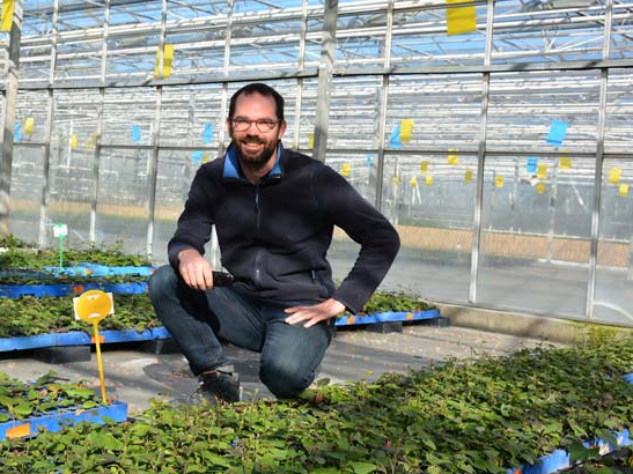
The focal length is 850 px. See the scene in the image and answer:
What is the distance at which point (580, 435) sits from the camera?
343cm

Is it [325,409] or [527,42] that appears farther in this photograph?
[527,42]

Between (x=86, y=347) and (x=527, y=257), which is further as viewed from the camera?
(x=527, y=257)

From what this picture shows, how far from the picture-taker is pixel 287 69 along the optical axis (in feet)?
52.9

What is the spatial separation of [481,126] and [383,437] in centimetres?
632

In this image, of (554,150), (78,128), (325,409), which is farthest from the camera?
(78,128)

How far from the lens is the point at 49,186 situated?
42.1 ft

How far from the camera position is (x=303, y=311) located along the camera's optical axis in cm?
306

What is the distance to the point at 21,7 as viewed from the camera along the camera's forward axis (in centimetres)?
1238

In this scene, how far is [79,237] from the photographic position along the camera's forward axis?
12767 millimetres

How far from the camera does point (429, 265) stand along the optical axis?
40.8 feet

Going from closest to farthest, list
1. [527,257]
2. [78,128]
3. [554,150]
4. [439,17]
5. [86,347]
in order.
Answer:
[86,347], [554,150], [439,17], [527,257], [78,128]

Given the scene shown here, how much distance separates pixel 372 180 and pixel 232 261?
6820 mm

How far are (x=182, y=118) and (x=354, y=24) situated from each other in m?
9.24

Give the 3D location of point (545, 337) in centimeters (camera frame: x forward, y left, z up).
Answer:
(808, -214, -94)

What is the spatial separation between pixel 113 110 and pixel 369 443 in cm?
2108

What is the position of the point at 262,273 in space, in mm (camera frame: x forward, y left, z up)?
(3292, 212, -142)

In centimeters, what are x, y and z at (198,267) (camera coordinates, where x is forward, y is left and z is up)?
(301, 42, -11)

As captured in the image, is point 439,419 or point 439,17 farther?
point 439,17

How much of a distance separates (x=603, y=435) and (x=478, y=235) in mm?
5702

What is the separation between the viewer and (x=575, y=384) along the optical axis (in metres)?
4.34

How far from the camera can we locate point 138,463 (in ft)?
8.50

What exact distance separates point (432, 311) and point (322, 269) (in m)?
5.27
